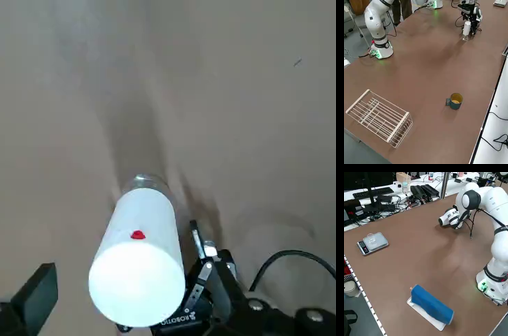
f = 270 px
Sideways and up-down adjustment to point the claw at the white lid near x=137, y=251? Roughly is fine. Go 0.00 m right and 0.01 m up.
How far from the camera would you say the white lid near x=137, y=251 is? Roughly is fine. Close to 0.15 m.
